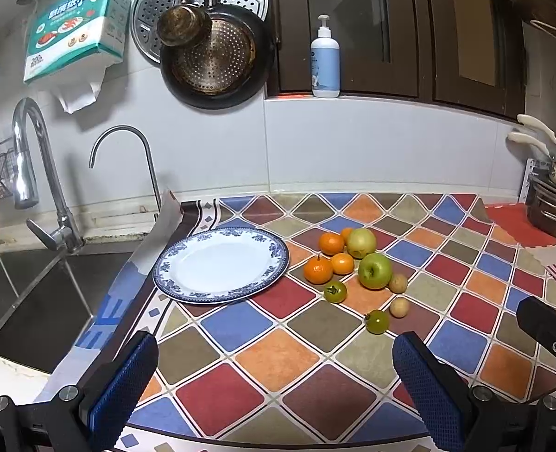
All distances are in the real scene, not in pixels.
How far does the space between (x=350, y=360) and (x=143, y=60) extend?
0.659 metres

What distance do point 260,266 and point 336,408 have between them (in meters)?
0.255

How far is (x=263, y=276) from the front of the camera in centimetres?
40.3

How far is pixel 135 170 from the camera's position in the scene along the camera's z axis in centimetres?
60.2

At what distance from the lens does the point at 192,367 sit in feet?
0.893

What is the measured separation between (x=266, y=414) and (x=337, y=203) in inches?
18.27

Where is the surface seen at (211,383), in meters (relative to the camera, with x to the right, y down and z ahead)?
(-0.069, 0.159, 0.253)

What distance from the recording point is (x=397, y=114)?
55.1 centimetres

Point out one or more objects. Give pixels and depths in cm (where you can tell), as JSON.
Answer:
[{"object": "green apple", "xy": [375, 270], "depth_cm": 36.1}, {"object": "bench", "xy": [269, 378], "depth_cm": 25.9}, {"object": "yellow apple", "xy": [361, 243], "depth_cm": 43.2}, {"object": "blue-rimmed plate", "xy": [223, 264], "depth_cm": 45.4}, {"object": "sink", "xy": [19, 308]}]

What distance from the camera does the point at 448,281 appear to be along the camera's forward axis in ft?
1.245

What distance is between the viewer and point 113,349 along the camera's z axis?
0.960 ft

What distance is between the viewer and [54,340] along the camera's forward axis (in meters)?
0.320

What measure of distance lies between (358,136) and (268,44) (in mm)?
268

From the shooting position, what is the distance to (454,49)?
1.706 feet

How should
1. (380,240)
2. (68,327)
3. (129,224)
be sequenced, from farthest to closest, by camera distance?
(129,224)
(380,240)
(68,327)

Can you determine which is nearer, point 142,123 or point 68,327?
point 68,327

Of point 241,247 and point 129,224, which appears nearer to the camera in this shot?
point 241,247

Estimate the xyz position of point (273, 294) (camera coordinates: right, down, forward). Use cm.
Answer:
(-0.6, 9.4, 38.2)
